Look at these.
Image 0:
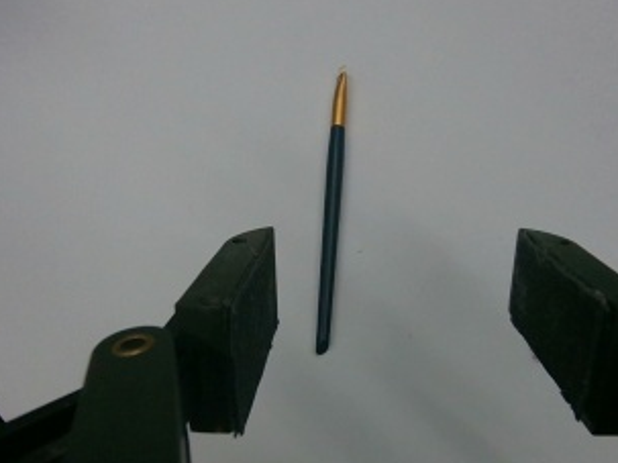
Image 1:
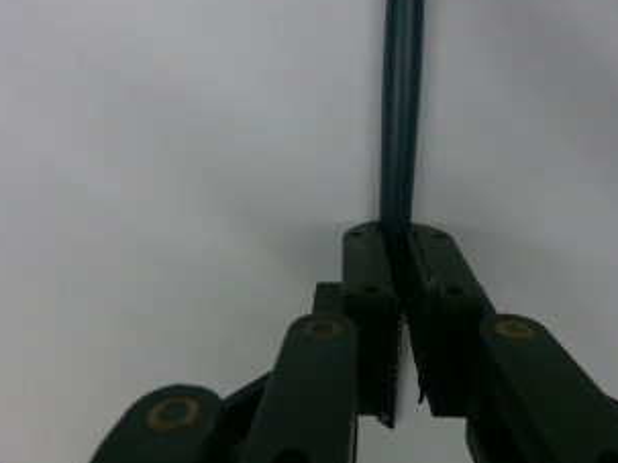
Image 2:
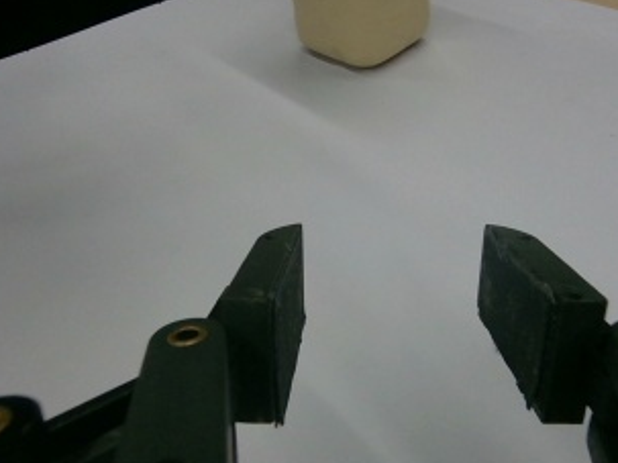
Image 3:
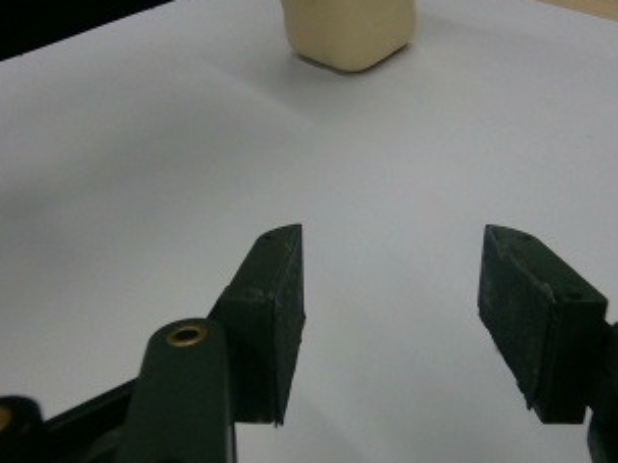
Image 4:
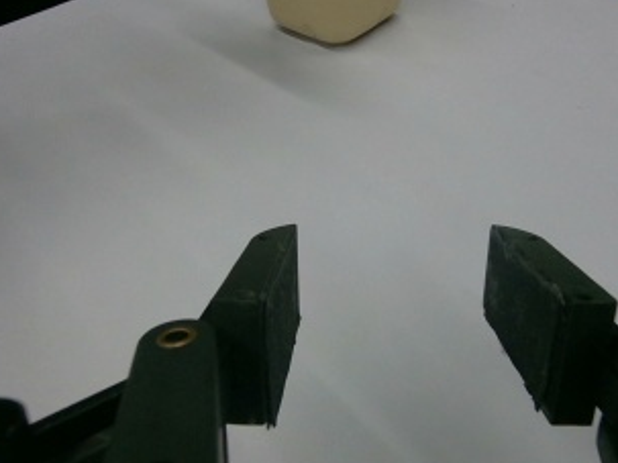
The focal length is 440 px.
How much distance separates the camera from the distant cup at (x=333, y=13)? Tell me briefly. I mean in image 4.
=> Its depth is about 11.4 in.
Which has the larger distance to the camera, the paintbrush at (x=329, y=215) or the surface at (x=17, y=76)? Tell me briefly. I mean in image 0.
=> Probably the surface at (x=17, y=76).
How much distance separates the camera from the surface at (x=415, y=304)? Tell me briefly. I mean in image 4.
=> About 6.9 in.
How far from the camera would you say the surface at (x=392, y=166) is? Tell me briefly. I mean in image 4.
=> 9.0 in, roughly.
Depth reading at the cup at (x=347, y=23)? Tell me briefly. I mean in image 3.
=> Around 11.5 in.
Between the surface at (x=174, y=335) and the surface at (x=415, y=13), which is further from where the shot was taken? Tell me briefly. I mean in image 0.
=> The surface at (x=415, y=13) is further away.
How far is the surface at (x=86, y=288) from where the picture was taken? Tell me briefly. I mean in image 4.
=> About 8.1 in from the camera.
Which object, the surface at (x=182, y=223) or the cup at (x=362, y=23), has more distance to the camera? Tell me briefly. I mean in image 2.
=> Looks like the cup at (x=362, y=23).
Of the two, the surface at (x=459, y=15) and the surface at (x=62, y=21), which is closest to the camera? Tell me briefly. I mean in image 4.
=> The surface at (x=459, y=15) is in front.
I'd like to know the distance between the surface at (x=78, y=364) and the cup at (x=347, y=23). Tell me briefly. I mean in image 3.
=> Just about 9.7 in.
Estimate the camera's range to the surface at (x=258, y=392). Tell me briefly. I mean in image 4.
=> About 2.9 in.
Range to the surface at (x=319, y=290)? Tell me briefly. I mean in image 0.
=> It's roughly 7.3 in from the lens.
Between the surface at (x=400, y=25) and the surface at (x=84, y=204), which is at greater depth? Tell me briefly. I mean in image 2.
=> The surface at (x=400, y=25), it's more distant.
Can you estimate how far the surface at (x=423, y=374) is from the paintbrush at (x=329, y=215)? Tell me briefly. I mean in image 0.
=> 3.1 in
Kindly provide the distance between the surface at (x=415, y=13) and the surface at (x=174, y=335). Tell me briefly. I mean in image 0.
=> It's about 10.0 in.
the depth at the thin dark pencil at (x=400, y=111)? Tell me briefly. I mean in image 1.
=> About 3.3 in from the camera.
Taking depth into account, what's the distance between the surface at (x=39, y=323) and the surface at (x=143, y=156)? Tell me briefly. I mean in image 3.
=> Roughly 4.7 in.
